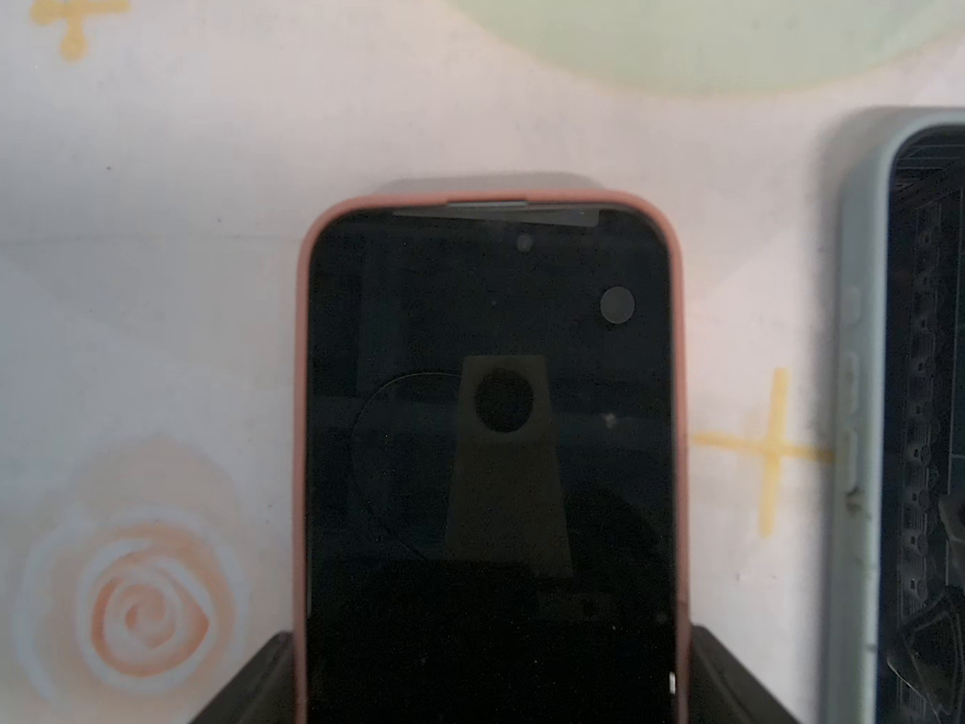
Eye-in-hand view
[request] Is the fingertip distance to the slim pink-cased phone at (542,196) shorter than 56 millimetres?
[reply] no
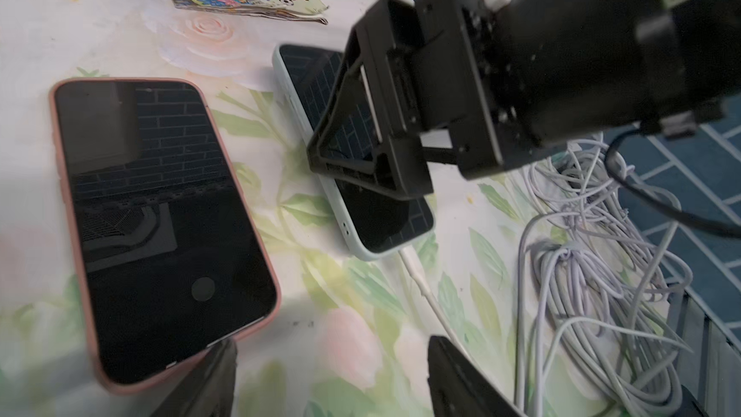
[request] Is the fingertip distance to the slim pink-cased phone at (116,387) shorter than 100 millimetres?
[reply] yes
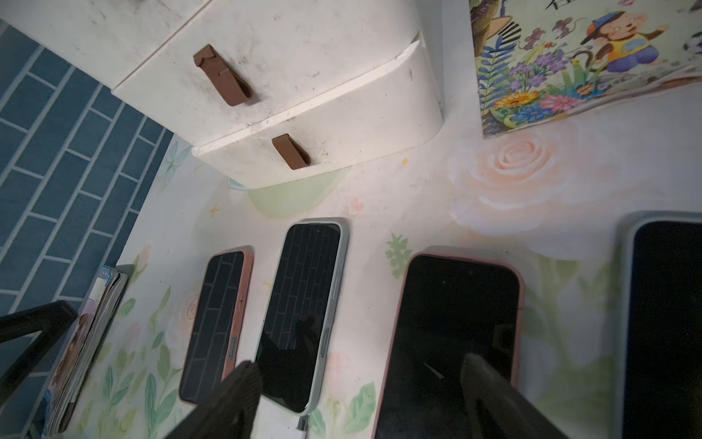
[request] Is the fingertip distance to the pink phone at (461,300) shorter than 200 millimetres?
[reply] yes
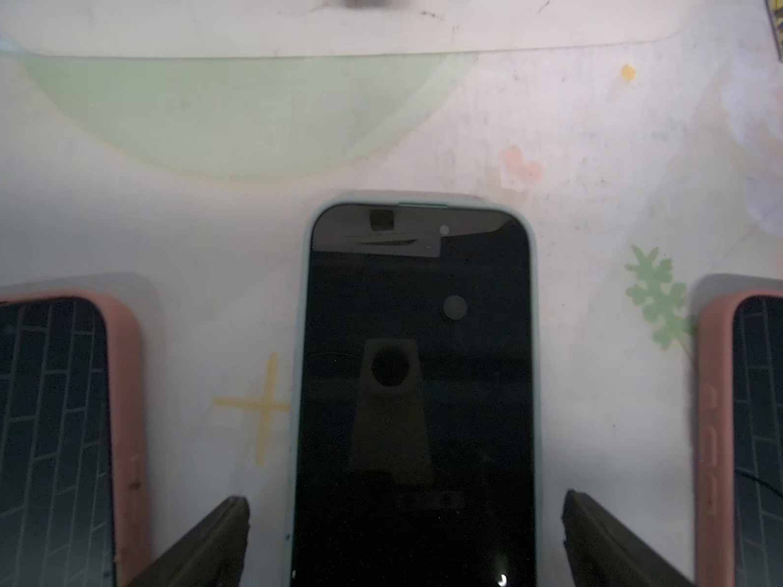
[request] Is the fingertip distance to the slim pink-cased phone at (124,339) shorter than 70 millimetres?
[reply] no
